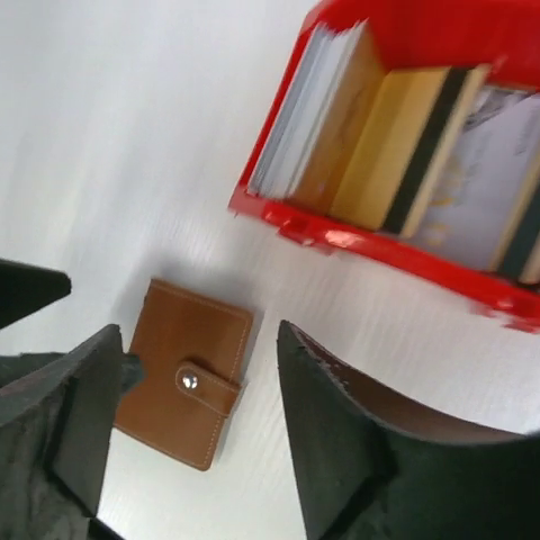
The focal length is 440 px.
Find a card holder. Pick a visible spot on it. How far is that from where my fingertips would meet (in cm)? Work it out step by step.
Where the fingertips would meet: pixel (200, 333), depth ≈ 14.9 cm
Card holder: pixel (190, 336), depth ≈ 27.9 cm
Forward = object depth - fingertip depth = 27.9 - 14.9 = 13.0 cm
Right of the fingertips ≈ -0.9 cm
Down from the fingertips ≈ 2.0 cm
Straight-line distance = √(forward² + right² + down²) = √(13.0² + (-0.9)² + 2.0²) = 13.2 cm
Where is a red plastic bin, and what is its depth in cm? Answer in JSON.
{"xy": [520, 36], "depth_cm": 17.7}
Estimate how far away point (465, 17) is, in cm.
18.2
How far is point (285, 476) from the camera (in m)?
0.263
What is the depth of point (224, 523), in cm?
27.6
